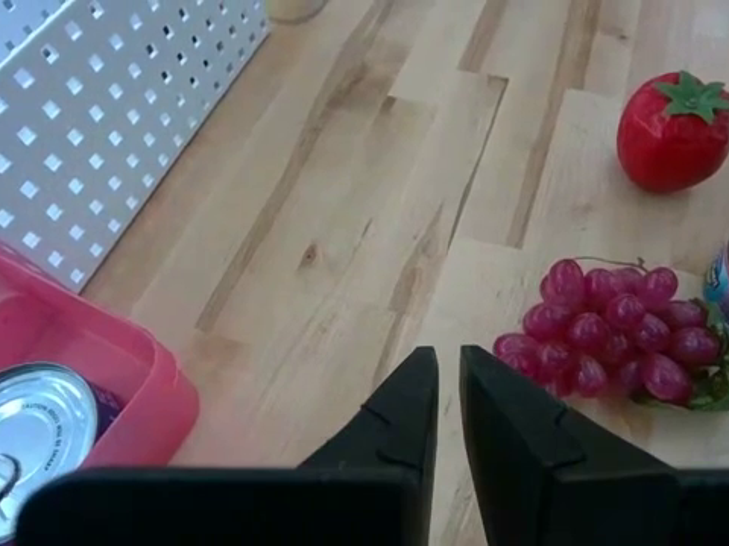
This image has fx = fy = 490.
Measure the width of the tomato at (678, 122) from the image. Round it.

Looks like 6 centimeters.

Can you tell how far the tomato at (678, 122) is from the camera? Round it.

28 centimeters or so.

